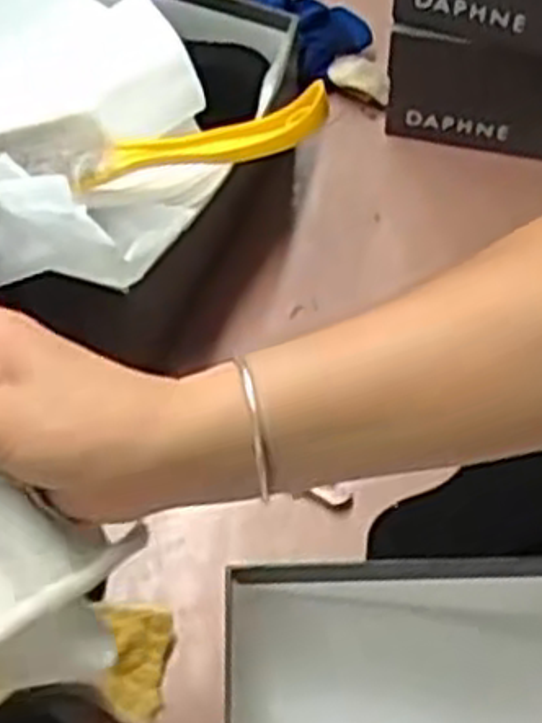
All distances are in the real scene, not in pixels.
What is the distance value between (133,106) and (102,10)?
8.1 centimetres

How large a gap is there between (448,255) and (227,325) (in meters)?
0.164

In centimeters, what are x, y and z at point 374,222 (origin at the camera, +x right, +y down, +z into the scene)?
(7.1, -9.5, 77.0)

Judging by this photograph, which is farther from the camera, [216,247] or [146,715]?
[216,247]

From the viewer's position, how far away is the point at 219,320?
71.7 centimetres

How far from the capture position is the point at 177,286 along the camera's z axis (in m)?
0.731

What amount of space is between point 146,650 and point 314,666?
3.59 inches

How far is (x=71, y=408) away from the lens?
0.404 meters

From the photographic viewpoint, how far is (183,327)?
71.0 centimetres

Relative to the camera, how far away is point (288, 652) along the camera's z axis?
1.797 ft

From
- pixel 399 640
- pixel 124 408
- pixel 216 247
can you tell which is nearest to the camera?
pixel 124 408

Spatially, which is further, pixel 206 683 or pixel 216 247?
pixel 216 247

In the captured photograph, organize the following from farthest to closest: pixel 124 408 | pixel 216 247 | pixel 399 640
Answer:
1. pixel 216 247
2. pixel 399 640
3. pixel 124 408

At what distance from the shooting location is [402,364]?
41.8 cm

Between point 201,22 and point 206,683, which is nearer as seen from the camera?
point 206,683

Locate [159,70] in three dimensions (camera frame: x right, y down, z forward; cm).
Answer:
(-7.2, -18.9, 73.7)

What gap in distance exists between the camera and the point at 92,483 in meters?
0.412

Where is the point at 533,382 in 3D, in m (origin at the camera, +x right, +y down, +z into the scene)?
(0.097, 0.008, 0.413)

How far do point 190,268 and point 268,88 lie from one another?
13.1cm

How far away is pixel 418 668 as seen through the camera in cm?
56.3

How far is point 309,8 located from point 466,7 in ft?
0.480

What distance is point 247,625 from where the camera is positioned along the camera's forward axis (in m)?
0.541

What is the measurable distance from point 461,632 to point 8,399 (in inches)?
11.10
